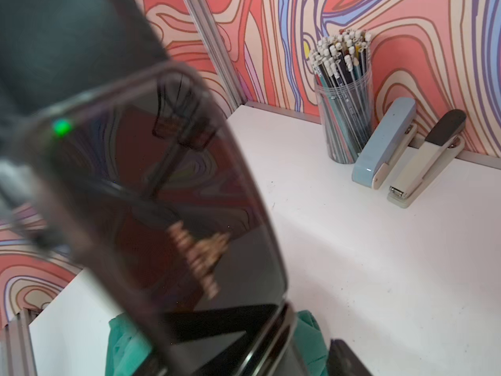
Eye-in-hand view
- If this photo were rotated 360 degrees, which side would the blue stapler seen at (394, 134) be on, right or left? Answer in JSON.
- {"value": "right"}
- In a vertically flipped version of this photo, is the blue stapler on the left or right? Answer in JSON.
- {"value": "right"}
